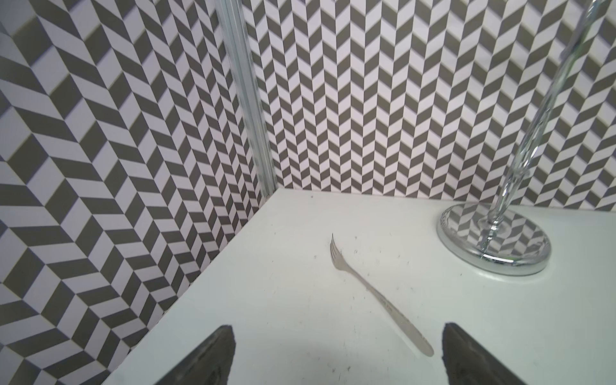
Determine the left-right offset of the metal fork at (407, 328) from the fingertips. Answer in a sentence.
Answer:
With respect to the gripper tips, the lateral displacement of the metal fork at (407, 328) is 8.8 centimeters right.
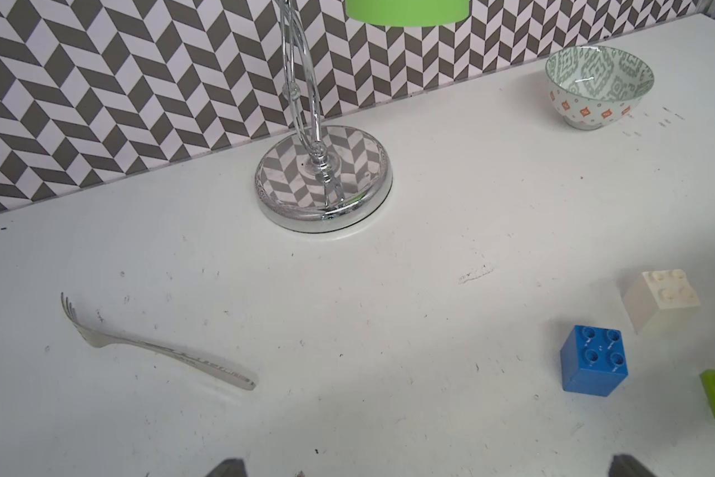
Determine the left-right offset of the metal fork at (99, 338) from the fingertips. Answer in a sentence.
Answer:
With respect to the gripper tips, the lateral displacement of the metal fork at (99, 338) is 24.4 centimeters left.
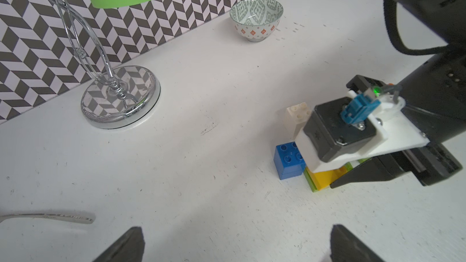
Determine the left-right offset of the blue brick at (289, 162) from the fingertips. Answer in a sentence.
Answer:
With respect to the gripper tips, the lateral displacement of the blue brick at (289, 162) is 8.0 centimeters right.
